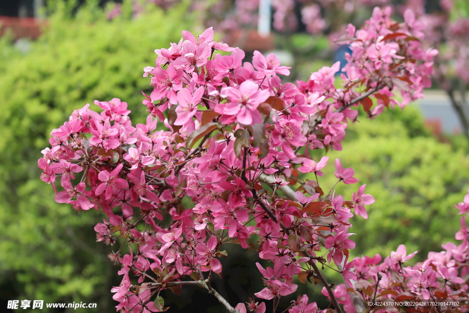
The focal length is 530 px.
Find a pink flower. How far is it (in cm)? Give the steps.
Location: (242, 103)
Edges: (217, 112), (268, 90)
Span in the image = sqrt((268 - 217)^2 + (112 - 90)^2) = 56 px
Real span ≈ 4.1 cm
Distance from the camera = focal length * real span / span in the image = 530 * 4.1 / 56 = 38.8 cm
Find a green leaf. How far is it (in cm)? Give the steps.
Location: (199, 134)
Edges: (186, 144), (216, 123)
Span in the image = sqrt((216 - 186)^2 + (144 - 123)^2) = 37 px
Real span ≈ 2.9 cm
Distance from the camera = focal length * real span / span in the image = 530 * 2.9 / 37 = 41.5 cm
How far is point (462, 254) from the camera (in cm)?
56.8
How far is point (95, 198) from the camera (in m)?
0.489
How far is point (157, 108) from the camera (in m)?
0.464
